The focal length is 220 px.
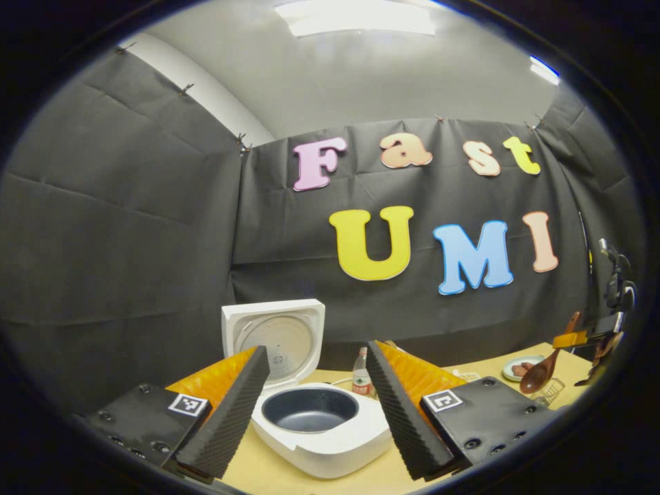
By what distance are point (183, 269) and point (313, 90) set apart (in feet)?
7.998

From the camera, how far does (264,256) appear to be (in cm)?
102.6

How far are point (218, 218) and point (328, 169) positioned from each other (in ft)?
2.071

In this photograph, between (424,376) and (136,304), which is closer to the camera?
(424,376)

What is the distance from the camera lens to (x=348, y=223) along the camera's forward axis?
37.24 inches

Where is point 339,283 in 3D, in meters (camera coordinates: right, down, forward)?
(0.040, 0.173, 0.917)

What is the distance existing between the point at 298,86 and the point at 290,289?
2421mm

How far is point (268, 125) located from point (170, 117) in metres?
2.328

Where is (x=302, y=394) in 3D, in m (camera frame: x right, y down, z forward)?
(-0.063, 0.437, 0.453)

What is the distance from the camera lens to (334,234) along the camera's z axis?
3.171ft

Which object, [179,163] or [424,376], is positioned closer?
[424,376]

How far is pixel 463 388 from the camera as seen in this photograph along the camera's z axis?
6.5cm

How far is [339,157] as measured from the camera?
3.500 feet

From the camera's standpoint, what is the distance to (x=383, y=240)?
0.909 meters

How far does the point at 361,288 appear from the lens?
88.9 centimetres

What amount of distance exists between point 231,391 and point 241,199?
1240mm

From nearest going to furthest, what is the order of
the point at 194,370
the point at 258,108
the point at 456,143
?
the point at 194,370
the point at 456,143
the point at 258,108

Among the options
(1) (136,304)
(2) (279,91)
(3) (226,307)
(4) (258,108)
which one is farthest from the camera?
(4) (258,108)

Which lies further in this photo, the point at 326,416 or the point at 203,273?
the point at 203,273

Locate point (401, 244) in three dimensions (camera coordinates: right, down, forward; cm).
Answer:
(29.7, -1.5, 87.3)

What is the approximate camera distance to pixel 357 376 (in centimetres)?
58.8

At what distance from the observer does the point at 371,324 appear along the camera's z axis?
0.848 metres

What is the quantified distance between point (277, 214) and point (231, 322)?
0.784 meters
